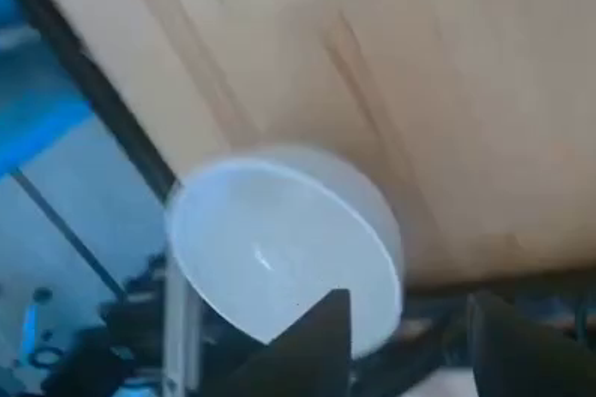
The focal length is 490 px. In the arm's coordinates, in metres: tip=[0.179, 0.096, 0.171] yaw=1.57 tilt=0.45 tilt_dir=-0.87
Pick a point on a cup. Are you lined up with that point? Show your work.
Cup: at (273, 247)
Where the gripper would land: (514, 70)
Error right in the image: about -0.138 m
Error up in the image: about -0.128 m
Image right, in the arm's axes = (cos(yaw), sin(yaw)) = (cos(1.57), sin(1.57)) = (0.001, 1.000)
Image up, in the arm's axes = (-sin(yaw), cos(yaw)) = (-1.000, 0.001)
Move = error right * image right + error up * image up = -0.138 * (0.001, 1.000) + (-0.128) * (-1.000, 0.001) = (0.128, -0.138) m
New position = tip + move = (0.179, 0.096) + (0.128, -0.138) = (0.307, -0.042) m
Length of the move = sqrt(0.128^2 + (-0.138)^2) = 0.188 m
Lined up (within 0.02 m)? 0.188 >= 0.02, so no
